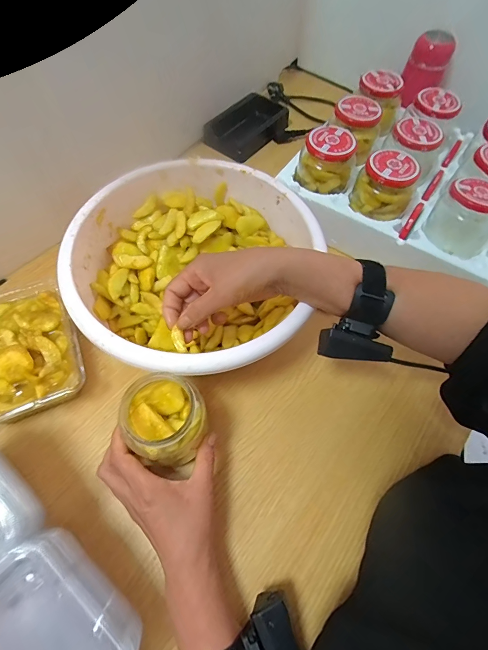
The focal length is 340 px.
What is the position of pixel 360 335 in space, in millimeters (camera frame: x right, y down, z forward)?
(117, 11, 340)

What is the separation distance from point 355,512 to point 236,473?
0.460 ft

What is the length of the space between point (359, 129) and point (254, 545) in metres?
0.581

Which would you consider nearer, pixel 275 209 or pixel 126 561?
pixel 126 561

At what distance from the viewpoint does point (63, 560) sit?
0.282 m

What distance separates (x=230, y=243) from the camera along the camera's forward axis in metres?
0.479

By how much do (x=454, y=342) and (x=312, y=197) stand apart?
296 mm

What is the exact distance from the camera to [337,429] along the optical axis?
0.418m

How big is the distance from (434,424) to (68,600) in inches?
16.41

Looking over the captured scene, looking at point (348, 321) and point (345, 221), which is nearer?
point (348, 321)

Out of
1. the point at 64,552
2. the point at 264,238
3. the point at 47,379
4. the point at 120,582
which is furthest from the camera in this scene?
the point at 264,238

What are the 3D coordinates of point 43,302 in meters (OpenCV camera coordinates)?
(-0.264, -0.030, 0.448)

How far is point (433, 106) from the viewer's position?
531 millimetres

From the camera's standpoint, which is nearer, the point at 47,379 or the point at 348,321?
the point at 348,321

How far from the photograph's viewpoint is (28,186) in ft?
1.966

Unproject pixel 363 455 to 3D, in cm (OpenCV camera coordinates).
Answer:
(14.3, 15.6, 40.6)

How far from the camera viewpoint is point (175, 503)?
0.318 m

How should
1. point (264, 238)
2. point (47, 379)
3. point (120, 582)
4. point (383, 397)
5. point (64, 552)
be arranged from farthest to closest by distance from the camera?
1. point (264, 238)
2. point (383, 397)
3. point (47, 379)
4. point (120, 582)
5. point (64, 552)

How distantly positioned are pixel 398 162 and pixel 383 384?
11.80 inches

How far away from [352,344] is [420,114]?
1.456ft

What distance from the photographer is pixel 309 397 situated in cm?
43.3

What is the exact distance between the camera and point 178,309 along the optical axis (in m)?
0.353

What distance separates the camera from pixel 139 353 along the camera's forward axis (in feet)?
1.083
